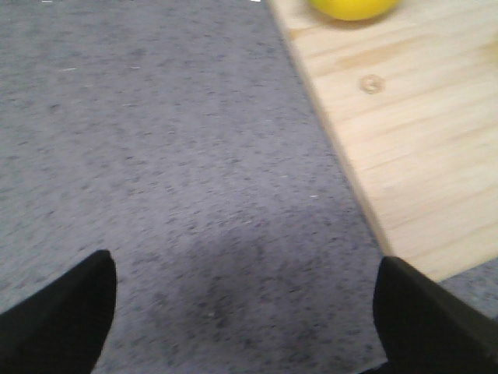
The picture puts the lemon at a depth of 27.4 cm.
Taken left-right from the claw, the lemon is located 8.2 cm right.
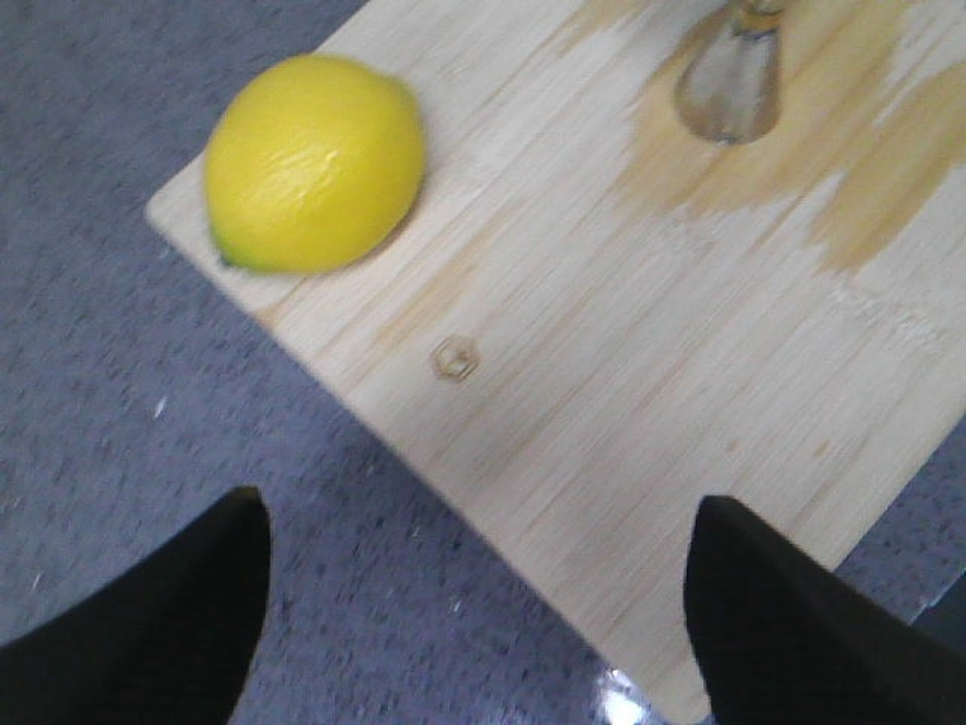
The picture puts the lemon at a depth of 22.9 cm.
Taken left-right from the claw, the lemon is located 4.9 cm left.
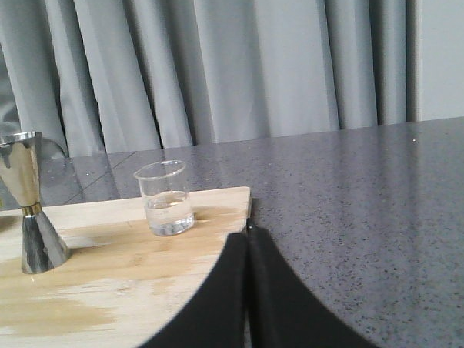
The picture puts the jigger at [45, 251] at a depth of 32.6 cm.
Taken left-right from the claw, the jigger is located 17.3 cm left.
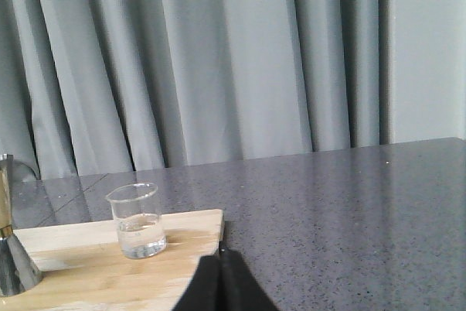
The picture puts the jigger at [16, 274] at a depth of 32.6 cm.
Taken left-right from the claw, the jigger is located 17.3 cm left.
